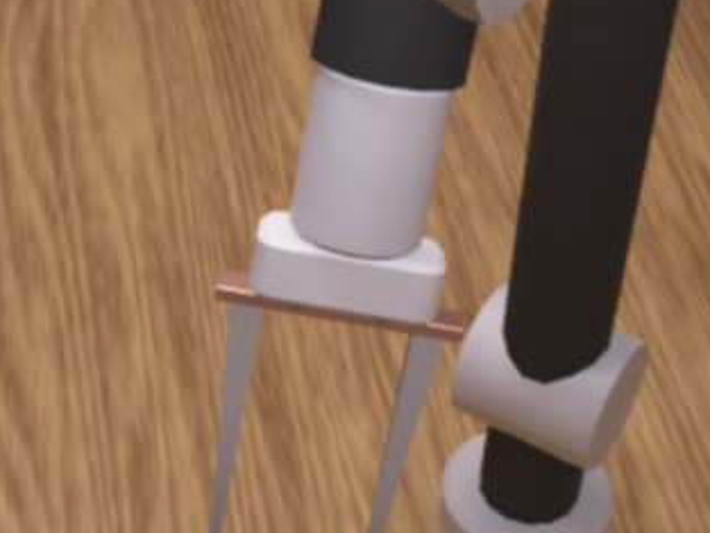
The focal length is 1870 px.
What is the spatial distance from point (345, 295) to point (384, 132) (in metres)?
0.07

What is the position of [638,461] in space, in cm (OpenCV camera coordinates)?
(18.2, 12.5, 120.4)

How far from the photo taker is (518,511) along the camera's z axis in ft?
3.63

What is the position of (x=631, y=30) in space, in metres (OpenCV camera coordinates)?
(0.127, -0.108, 0.865)

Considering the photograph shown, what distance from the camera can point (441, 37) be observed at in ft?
2.25

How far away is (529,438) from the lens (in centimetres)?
105.5

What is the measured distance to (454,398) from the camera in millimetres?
1066

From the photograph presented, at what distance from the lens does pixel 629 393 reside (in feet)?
3.51

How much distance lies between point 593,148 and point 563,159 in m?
0.02

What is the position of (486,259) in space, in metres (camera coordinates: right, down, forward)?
(0.094, -0.005, 1.340)

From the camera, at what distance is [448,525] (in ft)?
3.71

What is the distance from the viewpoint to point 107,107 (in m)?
1.45

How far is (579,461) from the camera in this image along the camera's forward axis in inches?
41.09

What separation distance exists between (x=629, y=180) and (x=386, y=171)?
0.26 metres

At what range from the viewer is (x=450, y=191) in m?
1.39

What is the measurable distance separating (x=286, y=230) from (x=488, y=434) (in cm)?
39.3
